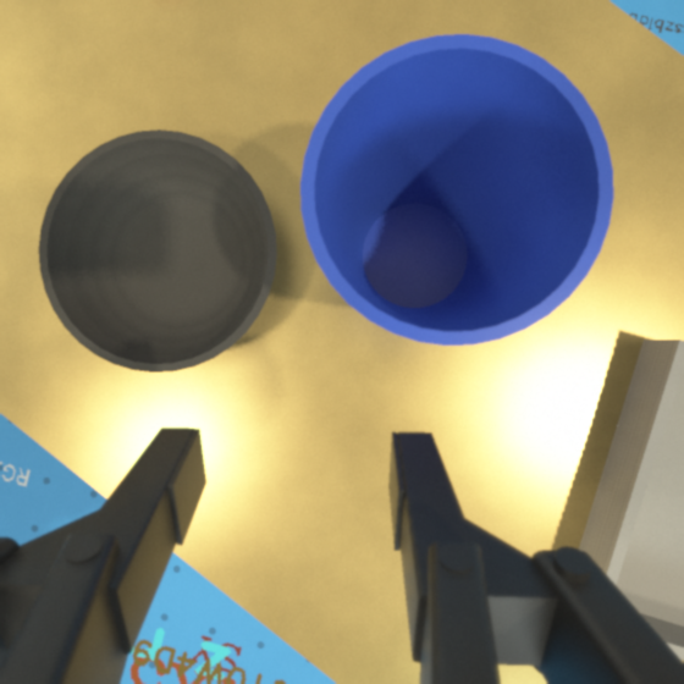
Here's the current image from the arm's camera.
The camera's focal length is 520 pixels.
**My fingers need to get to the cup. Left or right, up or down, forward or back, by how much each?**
2 inches right / 1 inch up / 4 inches forward

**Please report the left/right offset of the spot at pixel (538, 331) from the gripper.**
3 inches right

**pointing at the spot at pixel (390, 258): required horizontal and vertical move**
1 inch right / 0 inches up

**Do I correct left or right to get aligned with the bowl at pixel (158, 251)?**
left

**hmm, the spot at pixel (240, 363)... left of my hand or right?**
left

